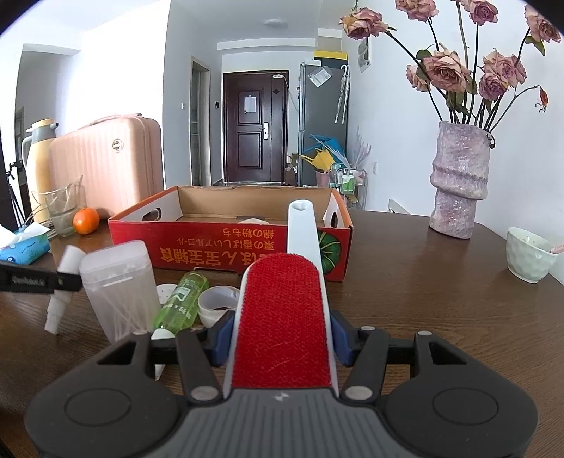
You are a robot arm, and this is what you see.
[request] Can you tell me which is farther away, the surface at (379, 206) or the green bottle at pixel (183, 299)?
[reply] the surface at (379, 206)
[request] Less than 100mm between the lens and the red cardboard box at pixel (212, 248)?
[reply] no
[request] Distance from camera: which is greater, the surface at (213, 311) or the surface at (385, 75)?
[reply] the surface at (385, 75)
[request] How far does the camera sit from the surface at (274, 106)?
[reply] 4058mm
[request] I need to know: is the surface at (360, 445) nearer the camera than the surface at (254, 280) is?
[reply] yes
